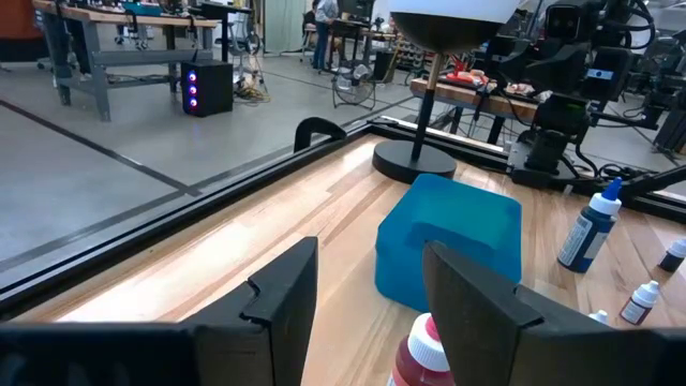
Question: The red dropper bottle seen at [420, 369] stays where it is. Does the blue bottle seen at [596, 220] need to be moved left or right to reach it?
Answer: Left.

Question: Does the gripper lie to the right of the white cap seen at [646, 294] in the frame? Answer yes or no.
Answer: No.

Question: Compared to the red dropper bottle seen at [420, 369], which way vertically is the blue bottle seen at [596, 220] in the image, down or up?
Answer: Up.

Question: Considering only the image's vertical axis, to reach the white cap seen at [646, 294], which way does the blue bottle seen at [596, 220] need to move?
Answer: Down.

